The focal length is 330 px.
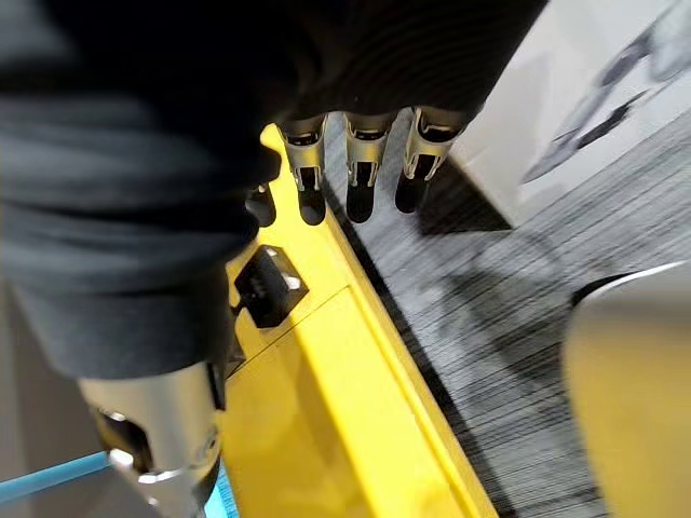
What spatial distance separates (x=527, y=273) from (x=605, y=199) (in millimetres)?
146

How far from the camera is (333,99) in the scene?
2.70 inches

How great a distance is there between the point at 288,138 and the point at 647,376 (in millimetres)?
160

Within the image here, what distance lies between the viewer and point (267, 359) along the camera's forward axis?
565 mm

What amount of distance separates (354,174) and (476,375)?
21.00 inches

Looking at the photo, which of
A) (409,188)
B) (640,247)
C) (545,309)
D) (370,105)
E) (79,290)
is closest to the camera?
(79,290)

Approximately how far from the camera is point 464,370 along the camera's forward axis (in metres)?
0.584

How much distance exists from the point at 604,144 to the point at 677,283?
361mm

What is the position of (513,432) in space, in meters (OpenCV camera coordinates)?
(0.294, 0.263, 0.539)

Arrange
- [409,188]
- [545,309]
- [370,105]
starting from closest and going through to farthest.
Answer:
[370,105] < [409,188] < [545,309]

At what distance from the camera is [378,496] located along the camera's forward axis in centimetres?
43.9

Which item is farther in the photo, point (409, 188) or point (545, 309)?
point (545, 309)

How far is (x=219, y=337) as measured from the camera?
6.5 cm

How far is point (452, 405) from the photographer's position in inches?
23.53

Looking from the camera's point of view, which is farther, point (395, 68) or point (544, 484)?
point (544, 484)

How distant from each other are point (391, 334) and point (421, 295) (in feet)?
0.571

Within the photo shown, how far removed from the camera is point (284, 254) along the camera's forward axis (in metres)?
0.545

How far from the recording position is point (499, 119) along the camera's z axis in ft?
0.803

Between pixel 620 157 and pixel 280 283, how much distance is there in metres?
0.523

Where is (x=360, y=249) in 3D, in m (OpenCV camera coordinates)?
(0.052, -0.052, 0.708)

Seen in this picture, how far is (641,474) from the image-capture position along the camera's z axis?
0.403 ft

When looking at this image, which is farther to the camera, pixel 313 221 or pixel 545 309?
pixel 545 309

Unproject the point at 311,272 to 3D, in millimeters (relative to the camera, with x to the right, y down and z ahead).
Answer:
(-40, -2, 519)
